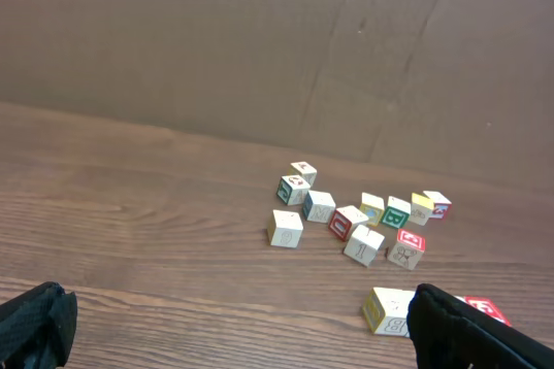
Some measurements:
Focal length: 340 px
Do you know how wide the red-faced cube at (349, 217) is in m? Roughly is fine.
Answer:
0.04 meters
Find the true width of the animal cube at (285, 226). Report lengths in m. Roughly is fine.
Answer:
0.04 meters
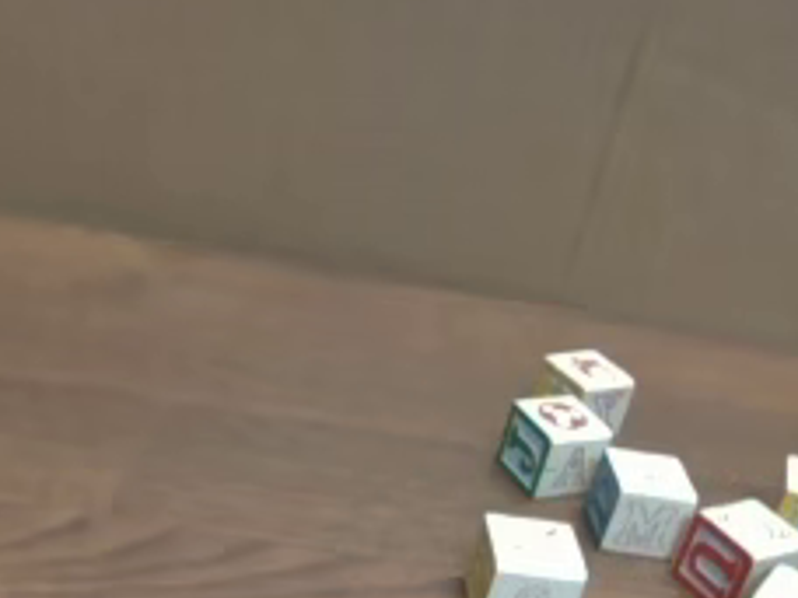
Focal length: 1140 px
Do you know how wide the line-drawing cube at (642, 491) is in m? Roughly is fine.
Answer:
0.04 meters
